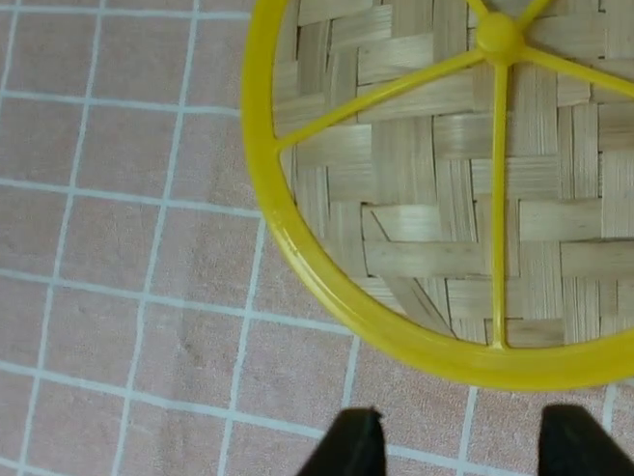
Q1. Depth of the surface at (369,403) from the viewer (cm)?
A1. Depth: 32.6 cm.

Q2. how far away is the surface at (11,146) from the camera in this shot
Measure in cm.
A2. Maybe 42.4 cm.

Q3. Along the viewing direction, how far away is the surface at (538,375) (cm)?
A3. 28.5 cm or so.

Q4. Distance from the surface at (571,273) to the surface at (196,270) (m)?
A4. That's roughly 0.160 m.

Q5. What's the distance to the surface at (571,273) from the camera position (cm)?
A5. 27.8 cm, roughly.

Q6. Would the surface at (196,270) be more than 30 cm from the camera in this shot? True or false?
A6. true

